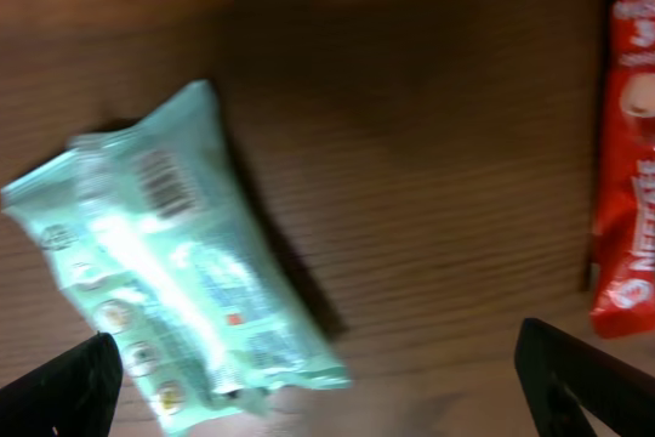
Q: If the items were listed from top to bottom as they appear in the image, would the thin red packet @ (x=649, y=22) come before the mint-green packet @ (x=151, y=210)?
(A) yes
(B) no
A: A
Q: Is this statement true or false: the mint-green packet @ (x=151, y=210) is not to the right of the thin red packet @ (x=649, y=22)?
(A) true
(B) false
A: A
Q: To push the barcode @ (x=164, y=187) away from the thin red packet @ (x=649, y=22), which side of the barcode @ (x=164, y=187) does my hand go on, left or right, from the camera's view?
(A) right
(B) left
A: A
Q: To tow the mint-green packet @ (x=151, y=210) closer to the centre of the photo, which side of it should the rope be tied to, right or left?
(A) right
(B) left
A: A
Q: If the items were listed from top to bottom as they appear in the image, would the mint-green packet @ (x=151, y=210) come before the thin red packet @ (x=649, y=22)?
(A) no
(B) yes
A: A
